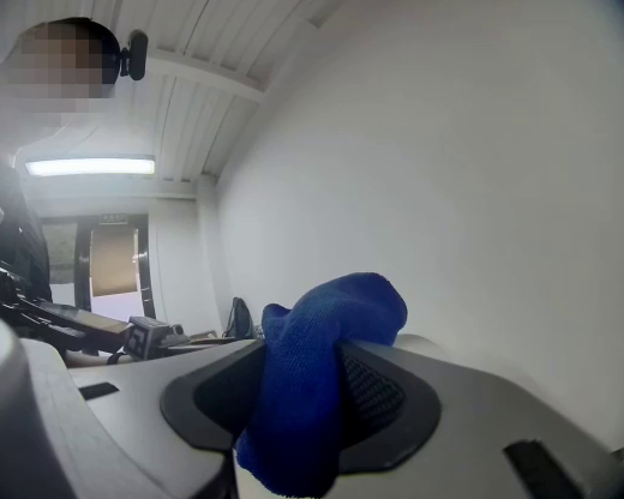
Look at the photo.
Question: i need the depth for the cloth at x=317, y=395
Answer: 0.3 ft

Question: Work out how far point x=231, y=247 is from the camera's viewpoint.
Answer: 5.3 ft

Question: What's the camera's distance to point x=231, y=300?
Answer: 5.4 ft

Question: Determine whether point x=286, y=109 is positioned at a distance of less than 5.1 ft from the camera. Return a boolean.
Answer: true

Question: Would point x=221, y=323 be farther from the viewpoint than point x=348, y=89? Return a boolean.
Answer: true

